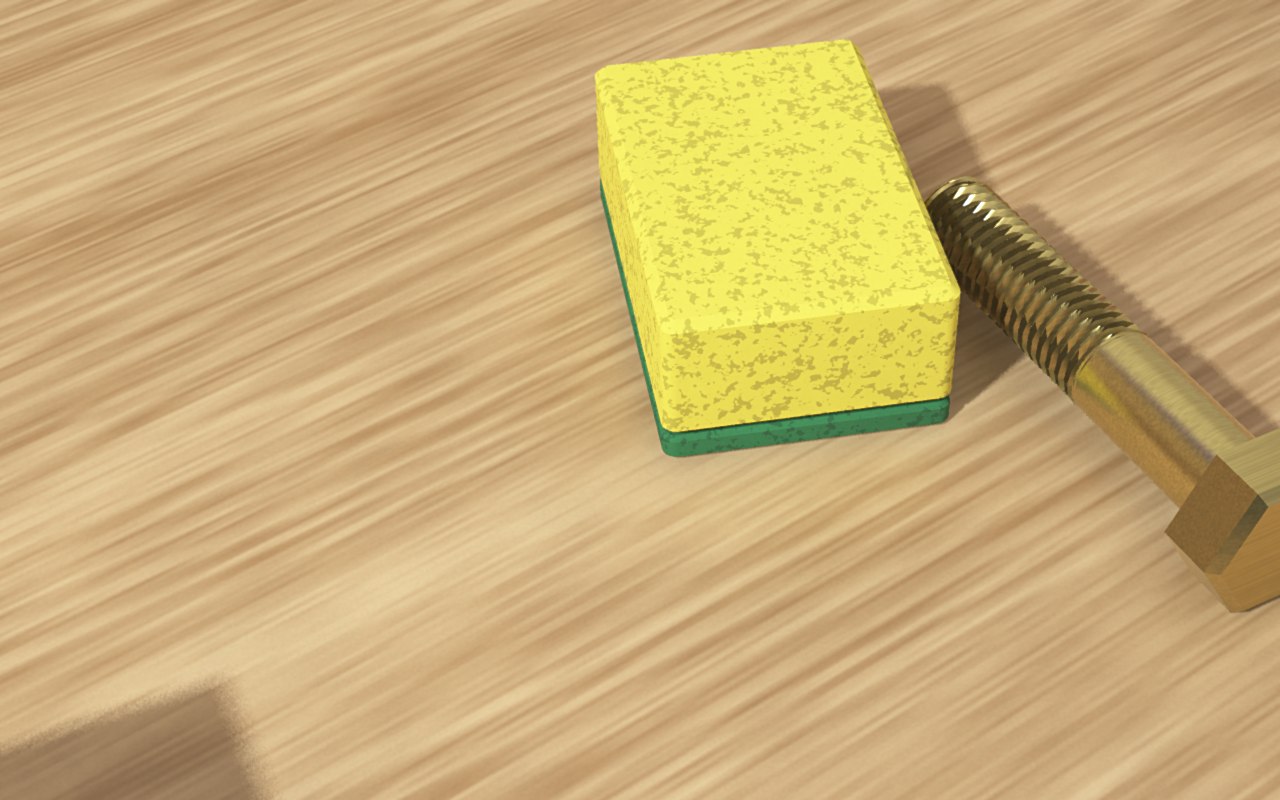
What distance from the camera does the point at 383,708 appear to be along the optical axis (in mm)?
403

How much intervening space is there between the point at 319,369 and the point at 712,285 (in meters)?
0.092

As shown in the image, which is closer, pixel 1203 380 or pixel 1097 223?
pixel 1203 380

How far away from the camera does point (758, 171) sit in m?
0.459

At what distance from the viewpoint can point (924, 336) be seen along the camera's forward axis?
0.436m

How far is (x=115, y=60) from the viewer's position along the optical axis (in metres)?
0.559

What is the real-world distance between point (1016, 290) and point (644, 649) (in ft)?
0.359

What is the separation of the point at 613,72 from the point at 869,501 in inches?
4.55

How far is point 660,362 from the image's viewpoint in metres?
0.433

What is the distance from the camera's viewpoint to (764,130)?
470 millimetres

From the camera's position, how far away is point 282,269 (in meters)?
0.496

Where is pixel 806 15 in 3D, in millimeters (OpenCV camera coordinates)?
(42, -98, 567)

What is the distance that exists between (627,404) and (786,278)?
0.048 metres

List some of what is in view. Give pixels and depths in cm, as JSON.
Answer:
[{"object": "sponge", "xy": [772, 249], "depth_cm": 44.0}]

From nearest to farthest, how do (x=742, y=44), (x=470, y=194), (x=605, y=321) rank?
(x=605, y=321), (x=470, y=194), (x=742, y=44)

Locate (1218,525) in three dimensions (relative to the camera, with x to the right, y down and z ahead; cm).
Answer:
(10.4, 2.2, 39.9)

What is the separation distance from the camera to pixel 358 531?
43.6 cm
